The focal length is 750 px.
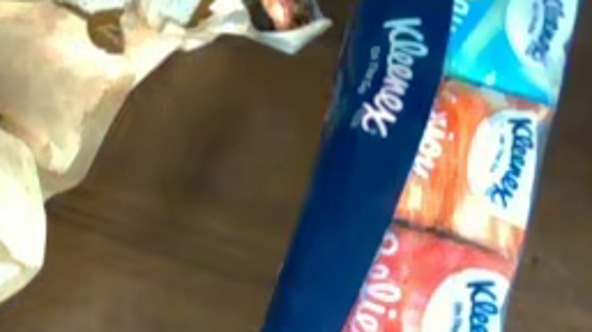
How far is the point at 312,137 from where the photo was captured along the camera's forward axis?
30.2cm

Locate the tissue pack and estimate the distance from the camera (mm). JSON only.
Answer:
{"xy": [418, 252], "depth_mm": 226}

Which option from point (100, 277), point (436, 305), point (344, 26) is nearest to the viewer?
point (436, 305)

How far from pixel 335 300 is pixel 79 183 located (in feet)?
0.395

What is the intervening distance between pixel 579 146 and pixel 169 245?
0.168 metres

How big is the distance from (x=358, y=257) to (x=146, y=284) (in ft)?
0.300

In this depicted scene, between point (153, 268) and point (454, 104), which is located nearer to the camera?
point (454, 104)

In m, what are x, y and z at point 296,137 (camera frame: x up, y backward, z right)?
(0.012, -0.302, -0.001)

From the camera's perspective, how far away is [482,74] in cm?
24.6

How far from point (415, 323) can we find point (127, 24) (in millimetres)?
153

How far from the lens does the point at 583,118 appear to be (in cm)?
31.8

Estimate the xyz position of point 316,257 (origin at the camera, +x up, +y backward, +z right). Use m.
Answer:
(-0.027, -0.225, 0.005)

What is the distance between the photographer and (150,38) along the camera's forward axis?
0.290 metres

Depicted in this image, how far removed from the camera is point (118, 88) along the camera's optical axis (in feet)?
0.954

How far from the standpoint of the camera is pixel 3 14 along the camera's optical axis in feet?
0.852

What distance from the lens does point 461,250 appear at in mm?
227

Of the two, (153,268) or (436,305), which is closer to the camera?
(436,305)

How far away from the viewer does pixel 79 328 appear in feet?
0.879
